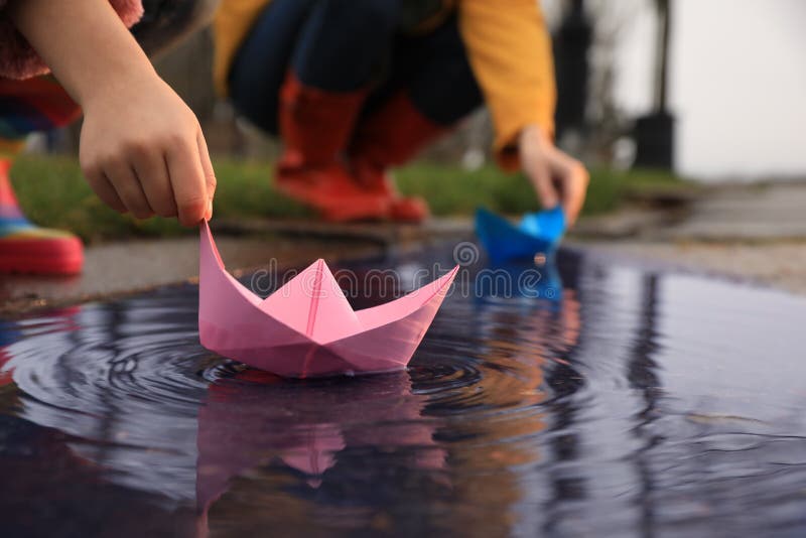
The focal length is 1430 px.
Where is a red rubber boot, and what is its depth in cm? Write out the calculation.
Location: (322, 152)
Edge pixels: (292, 74), (347, 220)
Size in the image = sqrt((347 - 292)^2 + (220 - 74)^2) = 156 px
True size ≈ 25.8 cm
Depth = focal length * true size / size in the image = 1430 * 25.8 / 156 = 236.5 cm
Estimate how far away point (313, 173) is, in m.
2.415
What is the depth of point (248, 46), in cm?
235.9
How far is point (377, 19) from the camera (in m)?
2.086
